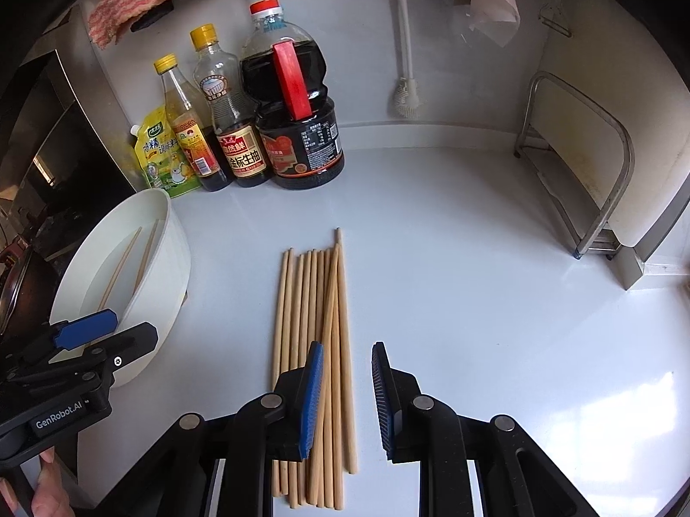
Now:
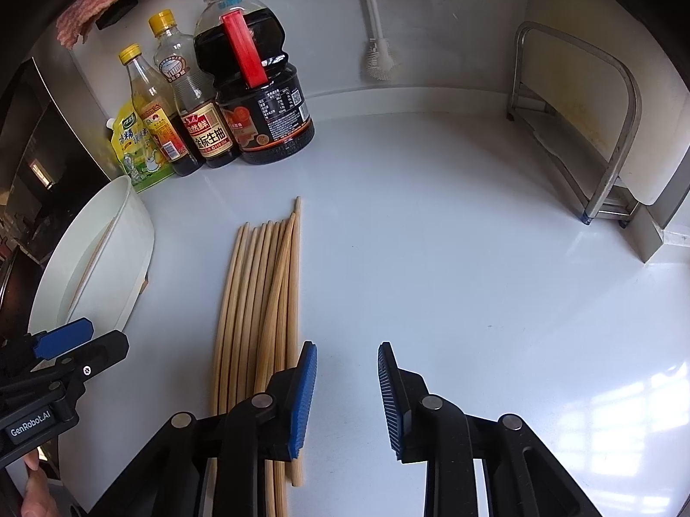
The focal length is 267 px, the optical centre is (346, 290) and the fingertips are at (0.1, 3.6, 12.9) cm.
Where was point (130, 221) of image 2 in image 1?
[173, 237]
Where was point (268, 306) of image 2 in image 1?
[323, 331]
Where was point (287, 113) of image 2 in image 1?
[325, 146]
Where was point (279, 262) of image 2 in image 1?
[329, 290]
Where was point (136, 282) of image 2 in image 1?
[178, 295]
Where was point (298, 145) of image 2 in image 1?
[331, 175]
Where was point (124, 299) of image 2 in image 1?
[168, 311]
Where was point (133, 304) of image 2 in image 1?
[175, 316]
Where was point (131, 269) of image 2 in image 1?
[173, 283]
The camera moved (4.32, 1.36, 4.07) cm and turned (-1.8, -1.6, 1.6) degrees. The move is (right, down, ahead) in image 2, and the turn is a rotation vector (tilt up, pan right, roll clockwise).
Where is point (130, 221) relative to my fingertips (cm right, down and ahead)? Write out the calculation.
Match in image 1: (173, 237)
Lens distortion: too large to triangulate
Depth by eye ≈ 20.3 cm
Right of the camera ≈ -22.5 cm
Down from the camera ≈ -7.2 cm
From the fingertips = (right, down, depth) - fingertips = (-22.5, -7.2, 20.3) - (0.1, 3.6, 12.9) = (-22.6, -10.8, 7.4) cm
Is that point where the fingertips would close? no
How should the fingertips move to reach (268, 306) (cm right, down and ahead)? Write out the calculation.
Match in image 1: (323, 331)
Lens distortion: small
With the camera's turn undone = (323, 331) rotated by (1.8, 1.6, -1.6) degrees = (332, 323)
Shift in x = 332 - 268 = 64 px
Pixels from centre = 332 - 346 = -14 px
Depth = (focal length * move right - pixels from centre * move ahead) / shift = (267 * 4.32 - (-14) * 4.07) / 64 = (1153.44 - (-56.98)) / 64 = 1210.42 / 64 = 18.9 cm
Right of the camera ≈ -5.7 cm
Down from the camera ≈ 1.2 cm
From the fingertips = (right, down, depth) - fingertips = (-5.7, 1.2, 18.9) - (0.1, 3.6, 12.9) = (-5.8, -2.4, 6.0) cm
Is that point where the fingertips would close? no
